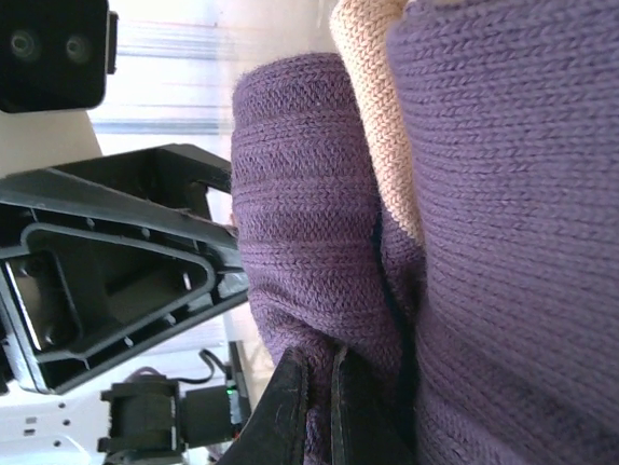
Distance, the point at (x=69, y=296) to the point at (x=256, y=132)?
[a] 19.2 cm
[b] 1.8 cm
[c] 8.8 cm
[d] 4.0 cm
c
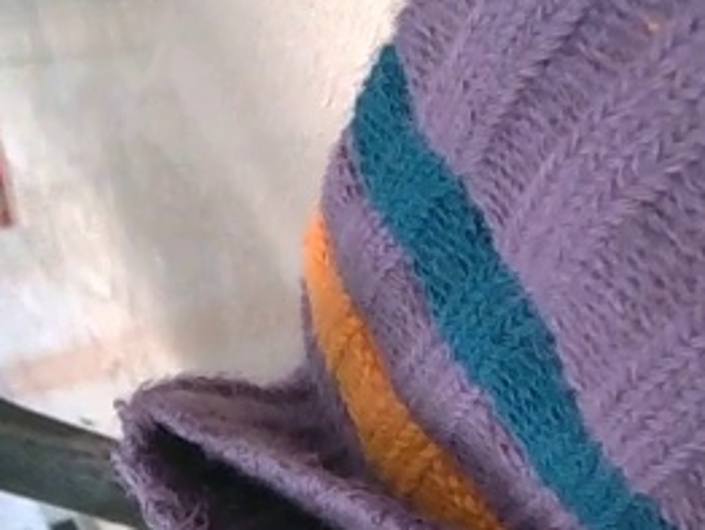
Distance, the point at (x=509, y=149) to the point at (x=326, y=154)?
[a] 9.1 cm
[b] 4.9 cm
b
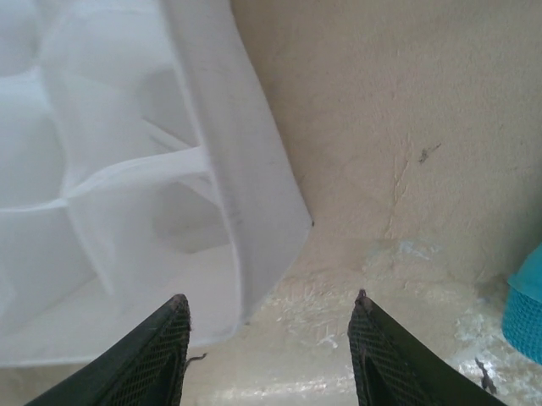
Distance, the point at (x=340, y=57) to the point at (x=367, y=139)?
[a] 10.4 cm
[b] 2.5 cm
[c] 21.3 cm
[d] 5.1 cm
d
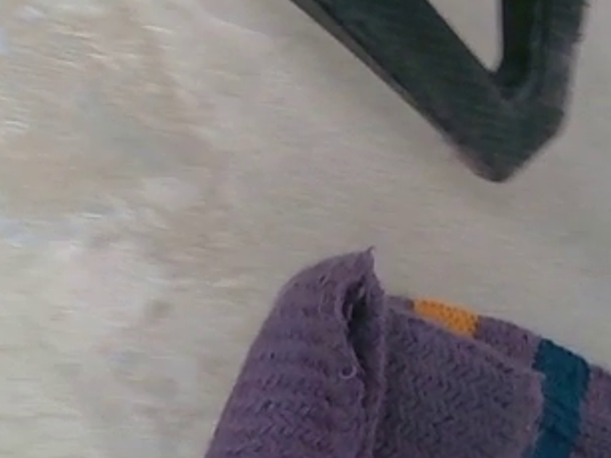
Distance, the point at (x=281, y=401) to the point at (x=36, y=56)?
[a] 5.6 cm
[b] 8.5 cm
b
